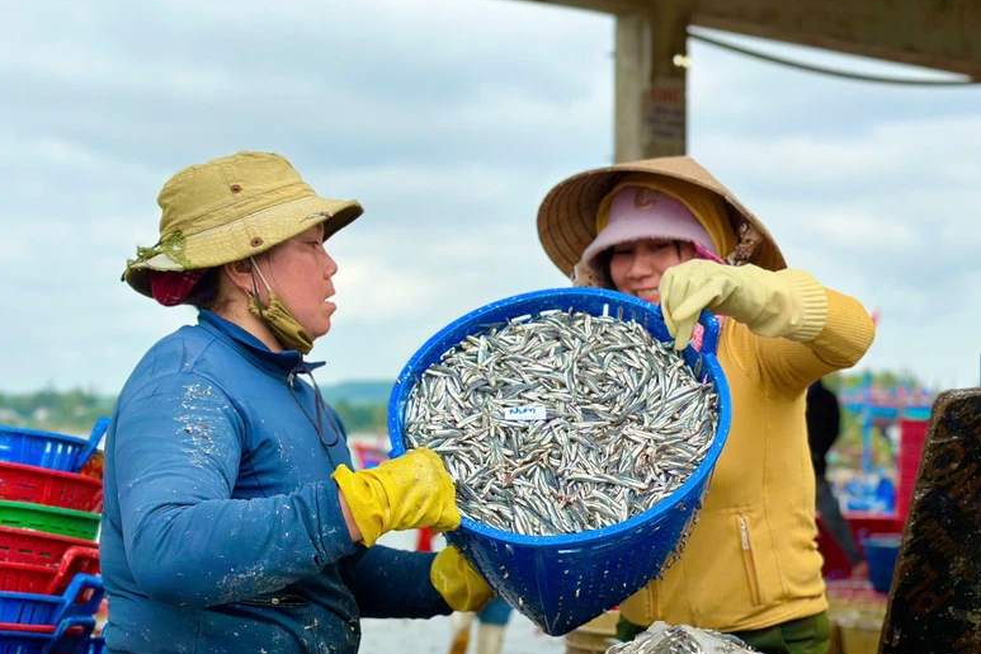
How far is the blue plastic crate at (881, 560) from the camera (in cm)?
738.7
